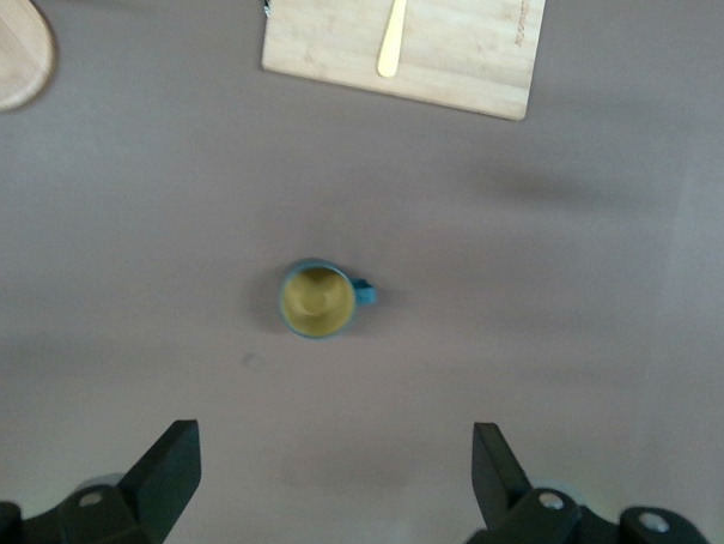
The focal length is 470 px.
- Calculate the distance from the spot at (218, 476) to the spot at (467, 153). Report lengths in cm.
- Around 53.1 centimetres, point to point.
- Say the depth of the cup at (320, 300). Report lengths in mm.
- The camera is 578 millimetres from the cup at (320, 300).
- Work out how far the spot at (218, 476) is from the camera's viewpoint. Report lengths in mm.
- Approximately 605 millimetres.
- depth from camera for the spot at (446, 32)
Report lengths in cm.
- 55.9 centimetres.
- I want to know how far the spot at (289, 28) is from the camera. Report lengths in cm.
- The spot at (289, 28) sits about 53.2 centimetres away.
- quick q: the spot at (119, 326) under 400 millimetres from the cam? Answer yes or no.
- no
